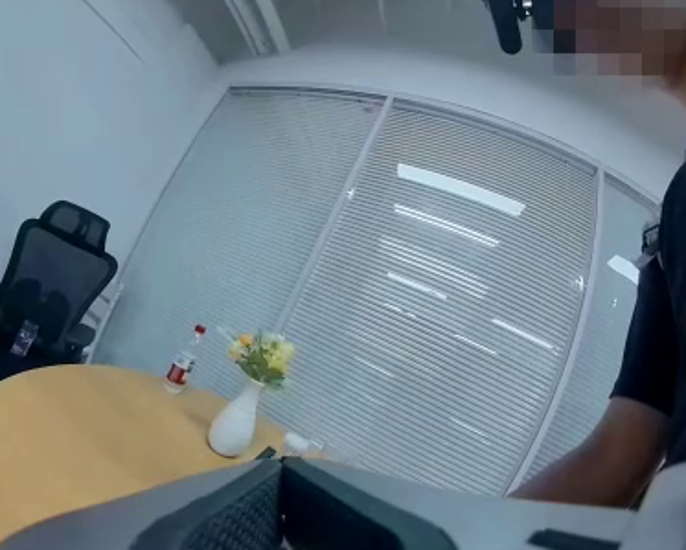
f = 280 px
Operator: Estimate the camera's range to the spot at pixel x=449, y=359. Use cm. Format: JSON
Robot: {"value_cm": 101}
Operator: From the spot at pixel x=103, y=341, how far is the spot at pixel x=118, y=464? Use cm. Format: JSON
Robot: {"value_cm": 138}
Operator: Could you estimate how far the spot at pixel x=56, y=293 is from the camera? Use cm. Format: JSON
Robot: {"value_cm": 82}
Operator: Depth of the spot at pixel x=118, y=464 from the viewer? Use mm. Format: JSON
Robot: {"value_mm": 299}
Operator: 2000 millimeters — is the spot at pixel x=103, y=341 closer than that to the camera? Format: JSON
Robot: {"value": true}
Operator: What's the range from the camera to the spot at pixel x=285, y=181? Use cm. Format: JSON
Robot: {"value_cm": 135}
